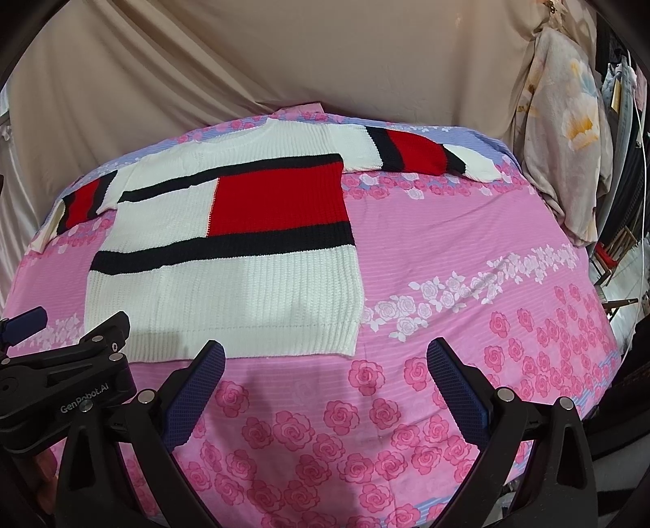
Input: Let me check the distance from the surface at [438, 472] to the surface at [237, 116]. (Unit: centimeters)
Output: 80.3 centimeters.
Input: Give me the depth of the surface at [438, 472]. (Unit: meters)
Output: 0.171 meters.
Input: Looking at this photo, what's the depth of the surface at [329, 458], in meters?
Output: 0.187 meters.
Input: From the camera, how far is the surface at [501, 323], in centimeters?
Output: 26.7 centimeters.
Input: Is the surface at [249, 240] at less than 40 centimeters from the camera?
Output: Yes.
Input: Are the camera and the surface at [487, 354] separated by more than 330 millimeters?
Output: No.
